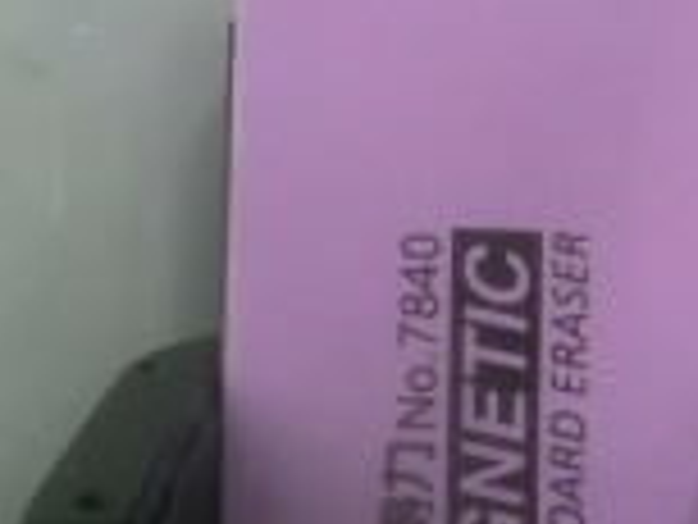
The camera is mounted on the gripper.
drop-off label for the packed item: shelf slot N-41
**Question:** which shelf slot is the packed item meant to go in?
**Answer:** it's meant to go in shelf slot N-41.

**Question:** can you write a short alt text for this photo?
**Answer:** a close-up of a surface with sideways printed text, next to a dark part at the lower left against a pale background.

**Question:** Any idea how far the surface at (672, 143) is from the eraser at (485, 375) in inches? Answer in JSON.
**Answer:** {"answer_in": 1.0}

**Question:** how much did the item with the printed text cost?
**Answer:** can't tell the price from this

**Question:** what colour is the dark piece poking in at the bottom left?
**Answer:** it's a dark greyish green, close to black.

